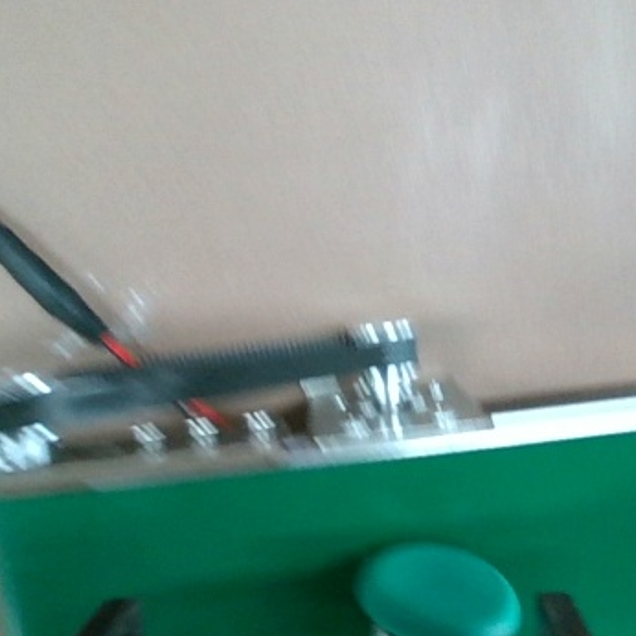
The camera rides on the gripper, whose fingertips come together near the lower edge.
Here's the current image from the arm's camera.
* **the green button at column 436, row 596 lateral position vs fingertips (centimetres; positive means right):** 2
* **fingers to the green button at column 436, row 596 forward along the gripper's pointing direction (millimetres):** 17
